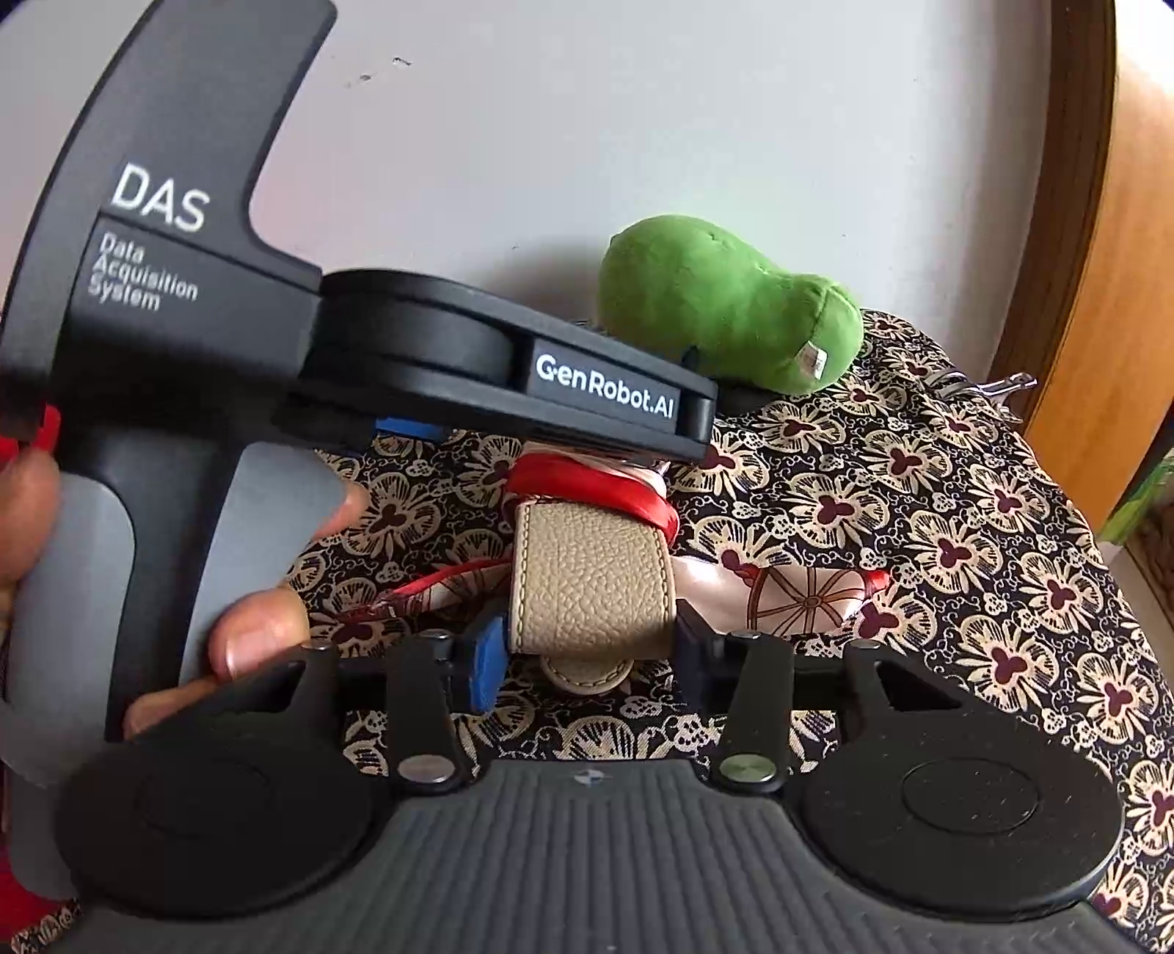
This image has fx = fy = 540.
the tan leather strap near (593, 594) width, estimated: 39mm
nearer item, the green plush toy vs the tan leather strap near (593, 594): the tan leather strap
